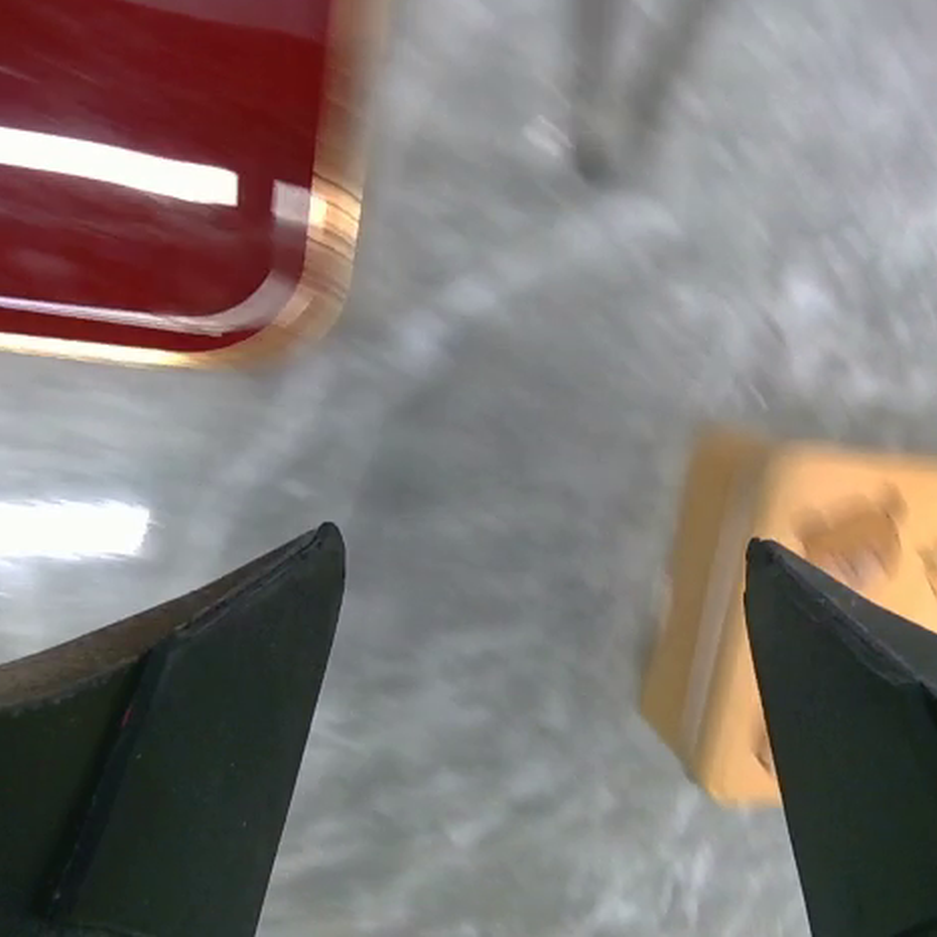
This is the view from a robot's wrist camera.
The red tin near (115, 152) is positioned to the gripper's left.
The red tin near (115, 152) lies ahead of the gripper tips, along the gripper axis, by 3.9 inches.
